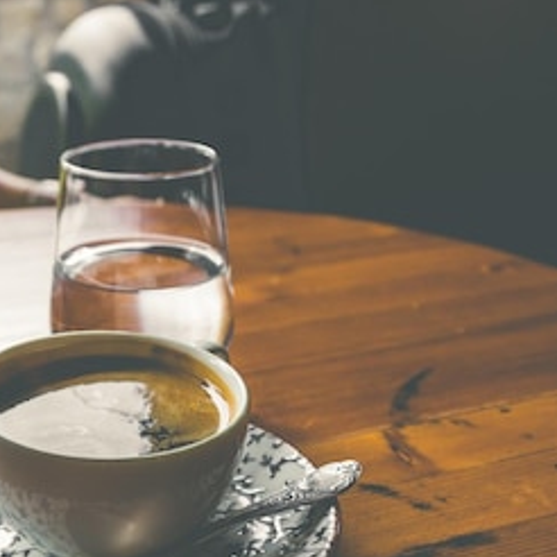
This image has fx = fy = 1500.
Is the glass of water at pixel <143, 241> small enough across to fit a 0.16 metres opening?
Yes.
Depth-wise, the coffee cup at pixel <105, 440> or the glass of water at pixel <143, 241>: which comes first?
The nearer one is the coffee cup.
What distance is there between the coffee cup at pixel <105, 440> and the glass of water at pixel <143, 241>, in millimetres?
About 137 millimetres apart.
